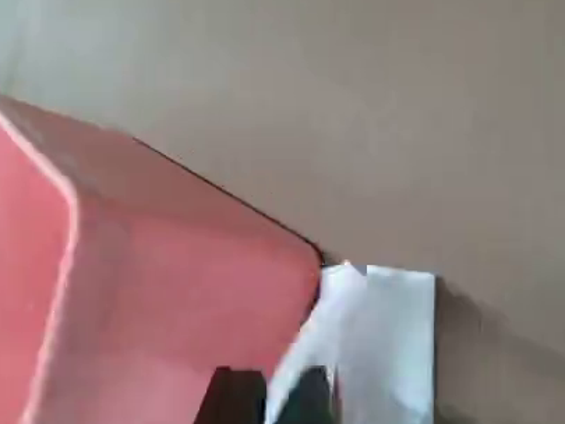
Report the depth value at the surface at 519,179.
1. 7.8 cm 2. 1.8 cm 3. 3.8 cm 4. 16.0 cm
4. 16.0 cm
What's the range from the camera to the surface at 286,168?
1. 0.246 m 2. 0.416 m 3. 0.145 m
1. 0.246 m
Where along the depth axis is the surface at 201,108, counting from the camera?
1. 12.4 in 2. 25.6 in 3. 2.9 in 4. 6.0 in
1. 12.4 in
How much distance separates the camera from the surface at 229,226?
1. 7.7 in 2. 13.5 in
1. 7.7 in
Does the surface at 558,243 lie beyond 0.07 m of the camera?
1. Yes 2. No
1. Yes
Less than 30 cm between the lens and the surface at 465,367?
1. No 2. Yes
2. Yes
